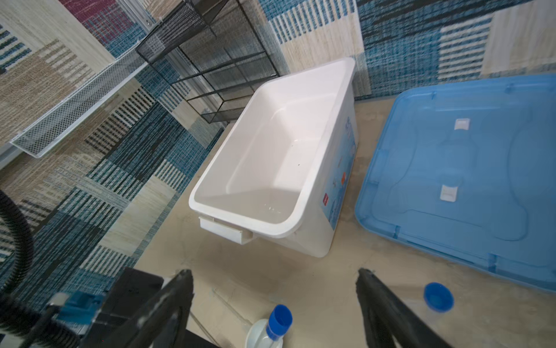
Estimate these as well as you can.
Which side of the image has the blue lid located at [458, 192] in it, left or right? Right
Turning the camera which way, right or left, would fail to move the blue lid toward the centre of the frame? Left
